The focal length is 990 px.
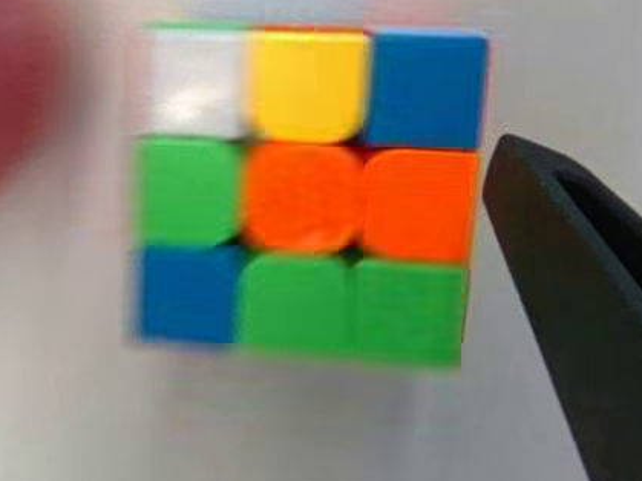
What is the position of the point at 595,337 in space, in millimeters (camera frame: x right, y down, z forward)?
(27, 10, 112)

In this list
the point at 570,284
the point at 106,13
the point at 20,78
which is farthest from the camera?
the point at 106,13

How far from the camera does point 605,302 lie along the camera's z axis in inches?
4.29

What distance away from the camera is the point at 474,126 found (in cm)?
16.2

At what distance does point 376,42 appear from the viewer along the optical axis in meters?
0.16

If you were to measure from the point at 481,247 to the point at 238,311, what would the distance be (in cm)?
7.5

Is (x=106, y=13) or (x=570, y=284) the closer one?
(x=570, y=284)

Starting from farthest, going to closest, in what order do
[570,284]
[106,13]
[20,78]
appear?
[106,13]
[20,78]
[570,284]

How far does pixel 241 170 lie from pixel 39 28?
0.147 feet

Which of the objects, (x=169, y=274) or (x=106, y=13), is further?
(x=106, y=13)

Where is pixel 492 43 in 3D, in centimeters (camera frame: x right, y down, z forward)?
(3.3, -4.1, 21.6)

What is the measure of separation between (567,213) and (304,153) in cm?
5.5

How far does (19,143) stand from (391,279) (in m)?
0.07

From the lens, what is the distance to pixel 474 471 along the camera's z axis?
238 millimetres

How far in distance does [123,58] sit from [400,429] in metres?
0.10

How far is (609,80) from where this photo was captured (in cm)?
21.8

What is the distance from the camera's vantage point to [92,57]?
0.709 ft

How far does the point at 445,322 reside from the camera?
0.17 metres

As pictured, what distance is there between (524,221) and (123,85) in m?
0.12

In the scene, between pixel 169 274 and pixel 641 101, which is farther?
pixel 641 101

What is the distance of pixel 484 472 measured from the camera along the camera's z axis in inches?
9.37

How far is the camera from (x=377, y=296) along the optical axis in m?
0.17

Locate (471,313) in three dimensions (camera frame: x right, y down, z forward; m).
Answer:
(0.031, 0.016, 0.230)
